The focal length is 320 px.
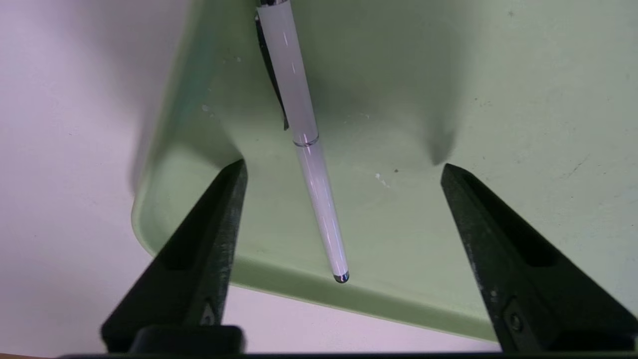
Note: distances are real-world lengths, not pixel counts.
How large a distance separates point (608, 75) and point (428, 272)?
12.2 cm

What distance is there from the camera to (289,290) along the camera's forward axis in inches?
6.72

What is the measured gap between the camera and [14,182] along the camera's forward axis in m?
0.12

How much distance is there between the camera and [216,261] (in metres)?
0.08

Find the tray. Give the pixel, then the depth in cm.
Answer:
(524, 99), 11.4 cm

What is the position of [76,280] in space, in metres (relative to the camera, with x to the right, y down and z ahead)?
(-0.124, 0.051, 0.163)

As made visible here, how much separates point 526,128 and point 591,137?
3.1 centimetres

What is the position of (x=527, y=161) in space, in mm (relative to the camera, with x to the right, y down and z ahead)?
(88, -8, 134)

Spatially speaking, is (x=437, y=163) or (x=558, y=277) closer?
(x=558, y=277)

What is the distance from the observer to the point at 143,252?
0.15 meters

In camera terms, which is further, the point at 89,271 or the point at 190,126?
the point at 89,271

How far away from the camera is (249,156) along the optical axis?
0.392 feet

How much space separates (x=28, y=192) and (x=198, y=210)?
85 millimetres

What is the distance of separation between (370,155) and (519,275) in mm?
65

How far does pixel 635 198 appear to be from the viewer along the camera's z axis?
15.8 cm

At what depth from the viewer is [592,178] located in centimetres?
14.5

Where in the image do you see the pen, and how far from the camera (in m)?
(311, 164), 0.120 m

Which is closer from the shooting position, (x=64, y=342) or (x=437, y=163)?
(x=437, y=163)

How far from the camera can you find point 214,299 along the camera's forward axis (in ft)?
0.27
